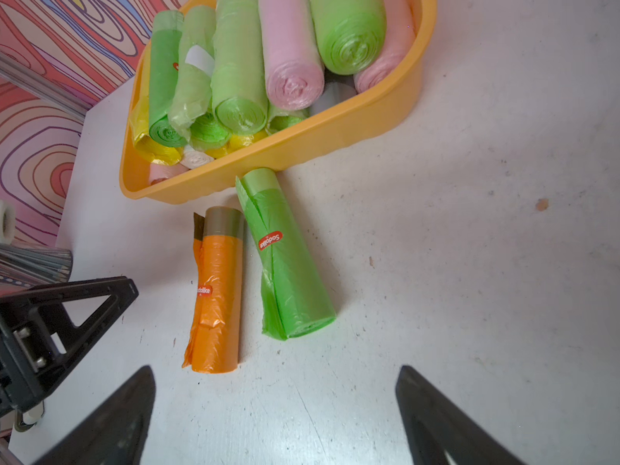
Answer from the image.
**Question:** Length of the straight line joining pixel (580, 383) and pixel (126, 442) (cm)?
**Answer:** about 22.4 centimeters

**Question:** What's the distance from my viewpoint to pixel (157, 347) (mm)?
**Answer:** about 310 millimeters

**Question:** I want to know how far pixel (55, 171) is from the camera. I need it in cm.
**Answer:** about 57.2 centimeters

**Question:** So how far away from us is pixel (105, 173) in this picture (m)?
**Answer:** about 0.481 meters

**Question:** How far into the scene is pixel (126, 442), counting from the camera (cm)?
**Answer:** about 7.1 centimeters

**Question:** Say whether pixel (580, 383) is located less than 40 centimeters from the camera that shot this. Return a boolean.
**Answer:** true

